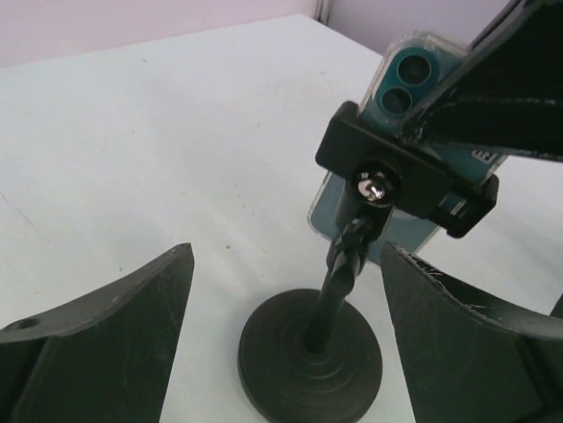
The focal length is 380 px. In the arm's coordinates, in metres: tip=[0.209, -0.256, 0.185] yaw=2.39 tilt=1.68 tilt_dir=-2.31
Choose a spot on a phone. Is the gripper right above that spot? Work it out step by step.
Phone: at (421, 60)
Going straight down, the gripper lands at: (255, 393)
Error right in the picture ≈ 0.058 m
Error up in the picture ≈ 0.077 m
Picture right, in the arm's axes = (cos(yaw), sin(yaw)) = (cos(2.39), sin(2.39)) = (-0.731, 0.683)
Picture up, in the arm's axes = (-sin(yaw), cos(yaw)) = (-0.683, -0.731)
Move = error right × picture right + error up × picture up = 0.058 × (-0.731, 0.683) + 0.077 × (-0.683, -0.731) = (-0.095, -0.017) m
Target = tip + move = (0.209, -0.256) + (-0.095, -0.017) = (0.114, -0.273) m
Length of the move = √((-0.095)² + (-0.017)²) = 0.097 m
Lined up (within 0.02 m)? 0.097 ≥ 0.02, so no
